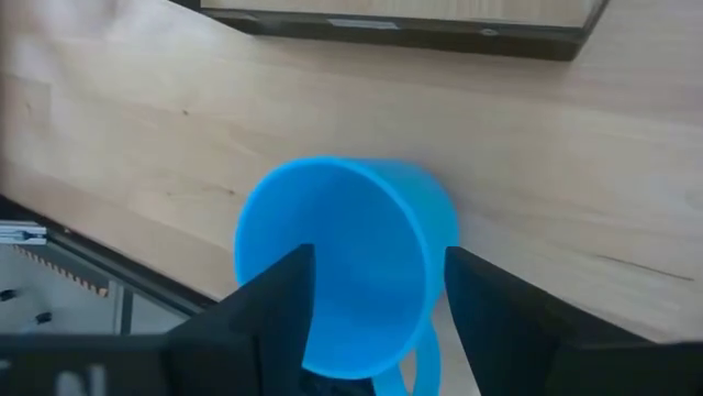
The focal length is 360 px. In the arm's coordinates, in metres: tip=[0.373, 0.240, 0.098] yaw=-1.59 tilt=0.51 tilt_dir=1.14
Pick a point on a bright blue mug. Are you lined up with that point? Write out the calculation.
Bright blue mug: pixel (367, 208)
Going straight down, the gripper lands at: (450, 204)
Gap right in the image ≈ -0.045 m
Gap up in the image ≈ -0.004 m
Image right, in the arm's axes = (cos(yaw), sin(yaw)) = (cos(-1.59), sin(-1.59)) = (-0.019, -1.000)
Image up, in the arm's axes = (-sin(yaw), cos(yaw)) = (1.000, -0.019)
Move = gap right × image right + gap up × image up = -0.045 × (-0.019, -1.000) + (-0.004) × (1.000, -0.019) = (-0.003, 0.045) m
Target = tip + move = (0.373, 0.240) + (-0.003, 0.045) = (0.370, 0.285) m
Length of the move = √((-0.003)² + 0.045²) = 0.045 m
Lined up (within 0.02 m)? 0.045 ≥ 0.02, so no
